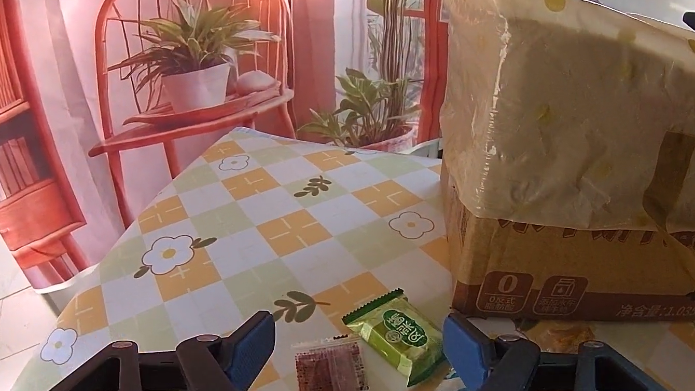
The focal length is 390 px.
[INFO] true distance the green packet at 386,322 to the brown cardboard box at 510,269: 9.2 cm.
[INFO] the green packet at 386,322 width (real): 3.9 cm.
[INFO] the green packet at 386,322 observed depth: 26.3 cm.
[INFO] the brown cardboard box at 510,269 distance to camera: 24.5 cm.
